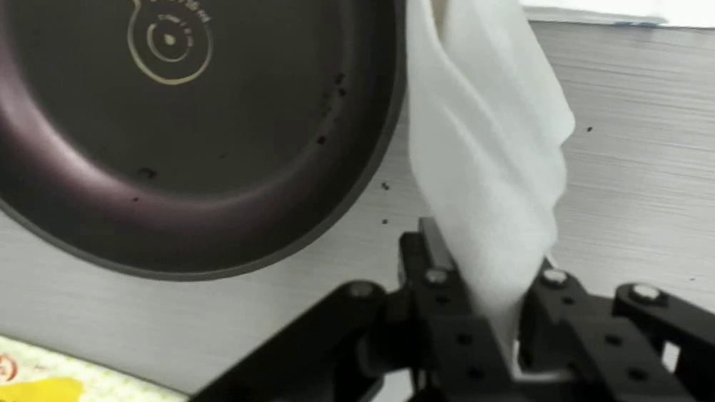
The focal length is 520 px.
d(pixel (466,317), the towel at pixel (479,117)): 5 centimeters
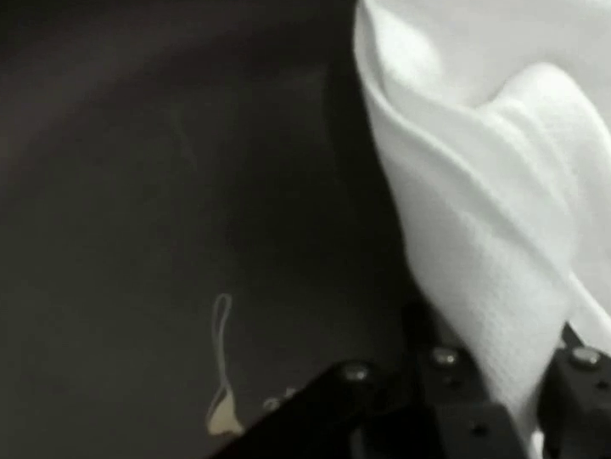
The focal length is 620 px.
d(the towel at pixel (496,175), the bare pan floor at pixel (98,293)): 11 centimeters
